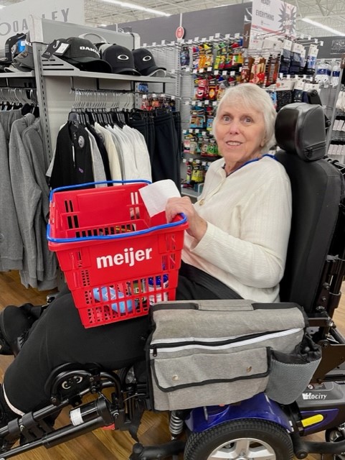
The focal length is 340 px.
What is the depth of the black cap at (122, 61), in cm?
221.7
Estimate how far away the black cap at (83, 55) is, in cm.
203.7
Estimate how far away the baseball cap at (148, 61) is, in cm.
254.4
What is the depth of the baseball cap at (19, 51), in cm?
222.4
